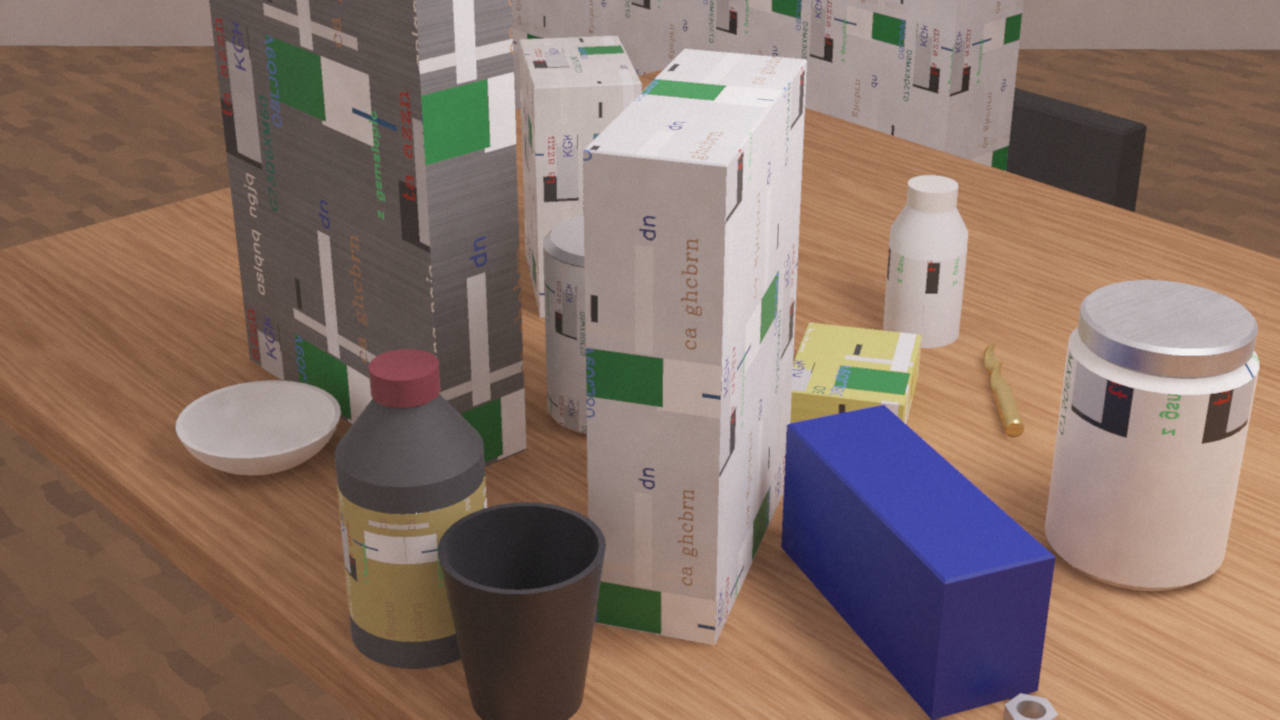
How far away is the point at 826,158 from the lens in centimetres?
136.3

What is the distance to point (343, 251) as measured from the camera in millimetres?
914

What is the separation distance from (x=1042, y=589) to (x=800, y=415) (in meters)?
0.251

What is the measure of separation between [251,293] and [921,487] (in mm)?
443

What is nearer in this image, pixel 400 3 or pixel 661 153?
pixel 661 153

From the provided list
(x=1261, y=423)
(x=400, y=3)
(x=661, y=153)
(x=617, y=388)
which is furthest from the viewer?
(x=1261, y=423)

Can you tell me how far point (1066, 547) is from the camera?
832 mm

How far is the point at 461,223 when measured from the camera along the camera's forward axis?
85.6cm

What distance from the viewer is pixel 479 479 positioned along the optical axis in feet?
2.458

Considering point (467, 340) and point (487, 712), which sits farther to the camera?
point (467, 340)

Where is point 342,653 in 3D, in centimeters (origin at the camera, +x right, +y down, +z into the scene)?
(-13.5, 13.3, 77.7)

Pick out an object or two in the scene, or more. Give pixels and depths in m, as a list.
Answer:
- bowl (258,426): 0.957 m

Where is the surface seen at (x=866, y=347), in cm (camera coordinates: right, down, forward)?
(13.2, -0.7, 99.6)

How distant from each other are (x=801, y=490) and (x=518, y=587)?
0.495ft

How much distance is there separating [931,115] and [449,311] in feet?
3.580

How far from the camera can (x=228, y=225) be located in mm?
1236

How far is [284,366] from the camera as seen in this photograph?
39.70 inches

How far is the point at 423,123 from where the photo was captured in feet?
2.687
